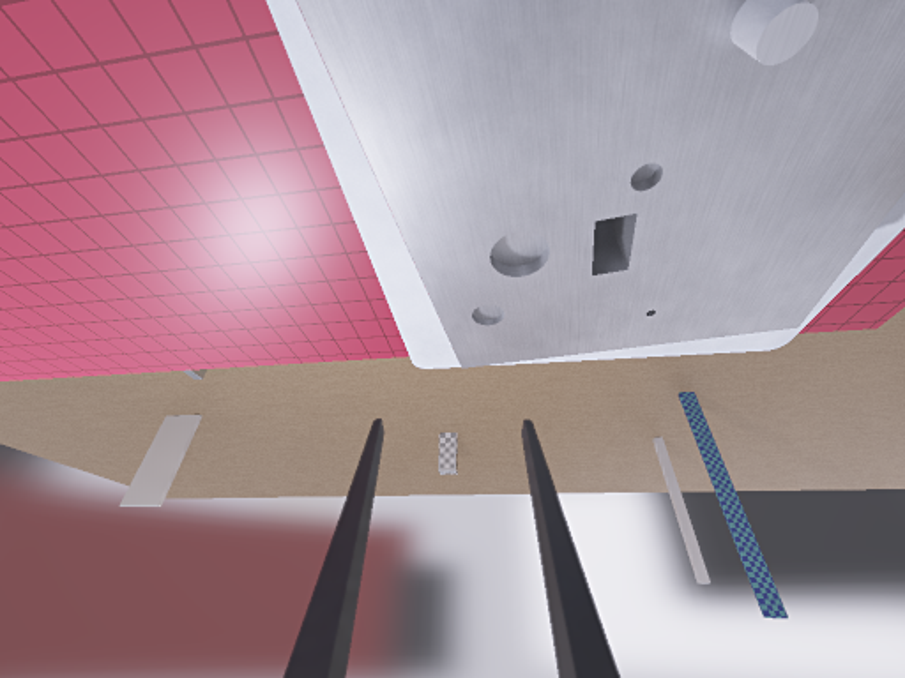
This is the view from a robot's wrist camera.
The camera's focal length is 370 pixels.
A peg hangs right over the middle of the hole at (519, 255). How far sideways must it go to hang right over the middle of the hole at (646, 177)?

Approx. 2 inches

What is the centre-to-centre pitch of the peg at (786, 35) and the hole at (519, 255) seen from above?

Approx. 4 inches

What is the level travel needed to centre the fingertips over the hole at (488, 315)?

Approx. 2 inches

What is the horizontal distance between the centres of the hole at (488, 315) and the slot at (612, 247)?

Approx. 3 inches

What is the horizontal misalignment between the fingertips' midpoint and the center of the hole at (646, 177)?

Approx. 3 inches

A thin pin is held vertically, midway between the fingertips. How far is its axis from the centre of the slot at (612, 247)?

Approx. 3 inches

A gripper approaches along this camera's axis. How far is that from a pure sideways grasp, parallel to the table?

Approx. 37°

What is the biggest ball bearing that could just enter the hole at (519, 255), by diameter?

Approx. 1 inch

